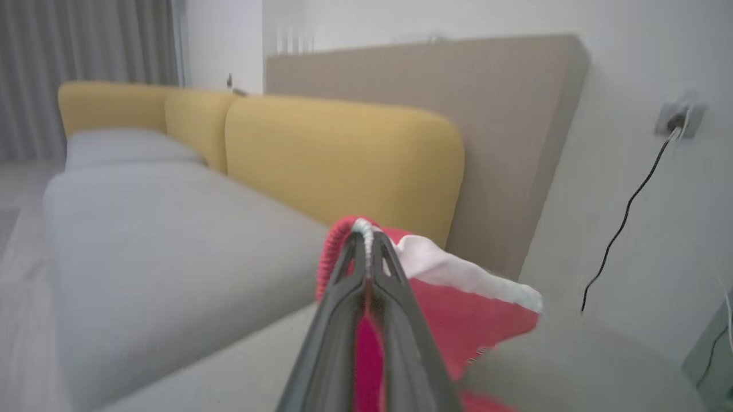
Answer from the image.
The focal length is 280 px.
Judging by depth only, is point [161, 83] nearer to the viewer than point [267, 182]? Answer: No.
Judging by depth only, is point [474, 243] nearer to the viewer than point [505, 50]? Answer: No.
Judging by depth only, is point [471, 236] nearer to the viewer than point [158, 352]? Answer: No.
Guess how far point [97, 185] is from the lens. Reply in plain English. Answer: Approximately 32.9 inches.
Tell me the distance between point [161, 83] and point [505, 50]. Reply in plain English. Answer: 130.0 inches
